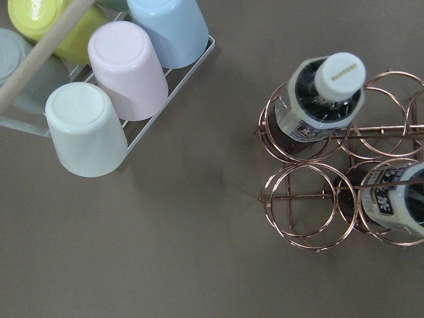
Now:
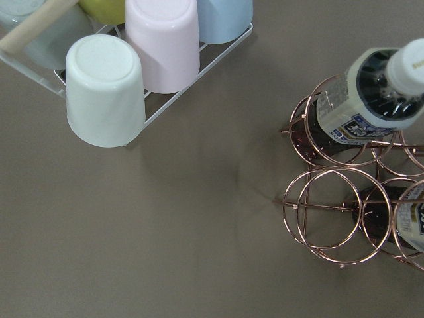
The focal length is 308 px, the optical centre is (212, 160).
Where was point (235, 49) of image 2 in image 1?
[202, 63]
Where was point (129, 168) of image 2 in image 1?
[123, 188]
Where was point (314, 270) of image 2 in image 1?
[305, 255]
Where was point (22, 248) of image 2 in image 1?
[41, 274]
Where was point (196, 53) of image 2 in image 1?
[161, 81]
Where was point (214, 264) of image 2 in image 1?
[214, 263]
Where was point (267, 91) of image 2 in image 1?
[238, 98]
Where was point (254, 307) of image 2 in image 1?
[255, 296]
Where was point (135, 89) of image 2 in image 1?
[110, 124]
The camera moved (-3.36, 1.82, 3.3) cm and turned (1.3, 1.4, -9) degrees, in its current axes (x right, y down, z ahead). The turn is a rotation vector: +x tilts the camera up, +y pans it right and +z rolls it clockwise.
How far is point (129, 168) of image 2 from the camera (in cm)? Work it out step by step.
Match in image 1: (123, 188)
Lens distortion: small
Without the rotation = (123, 188) rotated by (-1.3, -1.4, 9) degrees = (111, 180)
Parallax in x = 111 - 129 = -18 px
Pixels from centre = 111 - 212 = -101 px
Depth = (focal length * move right - pixels from centre * move ahead) / parallax = (308 * (-3.36) - (-101) * 3.3) / (-18) = (-1034.88 - (-333.3)) / (-18) = -701.58 / (-18) = 39.0 cm
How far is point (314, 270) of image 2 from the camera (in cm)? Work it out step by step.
Match in image 1: (305, 255)
Lens distortion: small
Without the rotation = (305, 255) rotated by (-1.3, -1.4, 9) degrees = (281, 275)
Parallax in x = 281 - 314 = -33 px
Pixels from centre = 281 - 212 = 69 px
Depth = (focal length * move right - pixels from centre * move ahead) / parallax = (308 * (-3.36) - 69 * 3.3) / (-33) = (-1034.88 - 227.7) / (-33) = -1262.58 / (-33) = 38.3 cm
